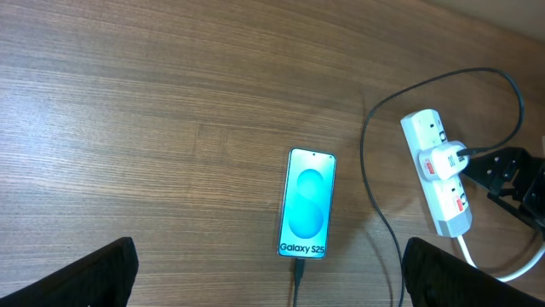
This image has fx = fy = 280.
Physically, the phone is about 14 centimeters in length.
